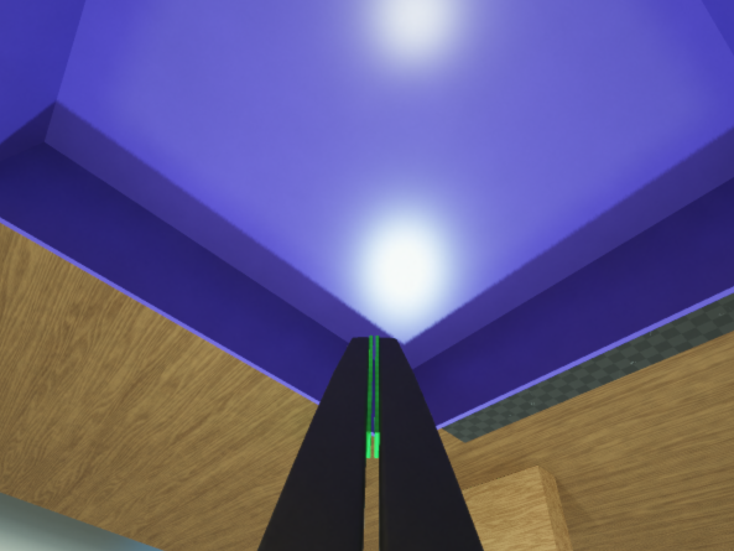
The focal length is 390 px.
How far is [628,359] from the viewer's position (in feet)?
1.000

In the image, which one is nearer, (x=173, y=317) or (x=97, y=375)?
(x=173, y=317)

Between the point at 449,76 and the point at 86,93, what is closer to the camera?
the point at 449,76

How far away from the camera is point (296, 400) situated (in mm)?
1872

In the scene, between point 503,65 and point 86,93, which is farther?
point 86,93

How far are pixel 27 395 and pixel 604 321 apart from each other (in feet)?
9.354

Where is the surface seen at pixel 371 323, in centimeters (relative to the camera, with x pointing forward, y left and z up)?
(31.1, -0.4, -3.9)

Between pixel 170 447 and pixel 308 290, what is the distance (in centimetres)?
254.4

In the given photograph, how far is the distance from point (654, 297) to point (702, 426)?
78.72 inches

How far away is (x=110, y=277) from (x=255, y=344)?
9.4 cm

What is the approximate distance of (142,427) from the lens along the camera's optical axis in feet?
7.313

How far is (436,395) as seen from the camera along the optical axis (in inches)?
11.61

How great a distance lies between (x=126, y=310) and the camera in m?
1.615

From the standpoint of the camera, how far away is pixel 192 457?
2388 mm

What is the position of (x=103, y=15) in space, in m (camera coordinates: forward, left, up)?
(0.198, 0.134, 0.132)

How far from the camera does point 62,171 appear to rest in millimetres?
243

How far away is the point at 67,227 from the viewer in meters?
0.226
